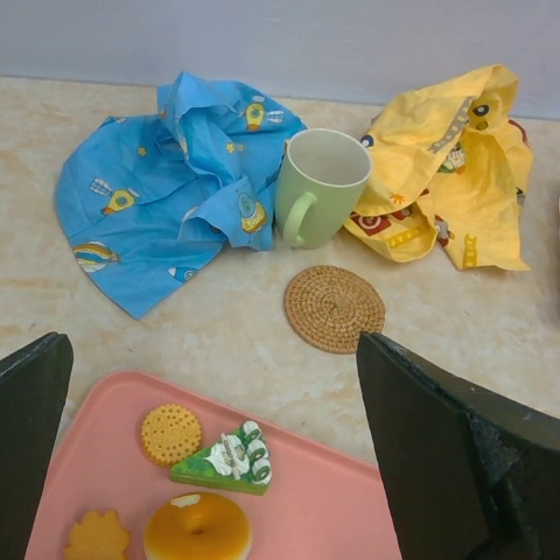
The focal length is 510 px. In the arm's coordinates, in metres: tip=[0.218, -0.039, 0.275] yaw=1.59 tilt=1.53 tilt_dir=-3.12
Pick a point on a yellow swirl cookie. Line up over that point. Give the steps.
Yellow swirl cookie: pixel (172, 426)
Where the gripper would land: (176, 520)
Offset right in the image ≈ -0.006 m
Offset up in the image ≈ 0.074 m
Image right, in the arm's axes = (cos(yaw), sin(yaw)) = (cos(1.59), sin(1.59)) = (-0.019, 1.000)
Image up, in the arm's axes = (-sin(yaw), cos(yaw)) = (-1.000, -0.019)
Move = offset right × image right + offset up × image up = -0.006 × (-0.019, 1.000) + 0.074 × (-1.000, -0.019) = (-0.074, -0.007) m
Target = tip + move = (0.218, -0.039) + (-0.074, -0.007) = (0.144, -0.046) m
Length of the move = √((-0.074)² + (-0.007)²) = 0.074 m
Already lined up (within 0.02 m)? 0.074 ≥ 0.02, so no
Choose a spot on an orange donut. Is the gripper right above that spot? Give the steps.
Orange donut: pixel (198, 530)
Where the gripper would land: (176, 520)
Offset right in the image ≈ 0.015 m
Offset up in the image ≈ -0.005 m
Image right, in the arm's axes = (cos(yaw), sin(yaw)) = (cos(1.59), sin(1.59)) = (-0.019, 1.000)
Image up, in the arm's axes = (-sin(yaw), cos(yaw)) = (-1.000, -0.019)
Move = offset right × image right + offset up × image up = 0.015 × (-0.019, 1.000) + (-0.005) × (-1.000, -0.019) = (0.005, 0.015) m
Target = tip + move = (0.218, -0.039) + (0.005, 0.015) = (0.223, -0.024) m
Length of the move = √(0.005² + 0.015²) = 0.016 m
Lined up (within 0.02 m)? 0.016 < 0.02, so yes
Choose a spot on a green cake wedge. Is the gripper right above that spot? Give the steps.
Green cake wedge: pixel (230, 466)
Where the gripper would land: (176, 520)
Offset right in the image ≈ 0.036 m
Offset up in the image ≈ 0.037 m
Image right, in the arm's axes = (cos(yaw), sin(yaw)) = (cos(1.59), sin(1.59)) = (-0.019, 1.000)
Image up, in the arm's axes = (-sin(yaw), cos(yaw)) = (-1.000, -0.019)
Move = offset right × image right + offset up × image up = 0.036 × (-0.019, 1.000) + 0.037 × (-1.000, -0.019) = (-0.038, 0.035) m
Target = tip + move = (0.218, -0.039) + (-0.038, 0.035) = (0.180, -0.004) m
Length of the move = √((-0.038)² + 0.035²) = 0.052 m
Lined up (within 0.02 m)? 0.052 ≥ 0.02, so no
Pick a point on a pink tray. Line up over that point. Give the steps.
Pink tray: pixel (319, 518)
Where the gripper would land: (176, 520)
Offset right in the image ≈ 0.107 m
Offset up in the image ≈ 0.013 m
Image right, in the arm's axes = (cos(yaw), sin(yaw)) = (cos(1.59), sin(1.59)) = (-0.019, 1.000)
Image up, in the arm's axes = (-sin(yaw), cos(yaw)) = (-1.000, -0.019)
Move = offset right × image right + offset up × image up = 0.107 × (-0.019, 1.000) + 0.013 × (-1.000, -0.019) = (-0.015, 0.107) m
Target = tip + move = (0.218, -0.039) + (-0.015, 0.107) = (0.203, 0.068) m
Length of the move = √((-0.015)² + 0.107²) = 0.108 m
Already lined up (within 0.02 m)? 0.108 ≥ 0.02, so no
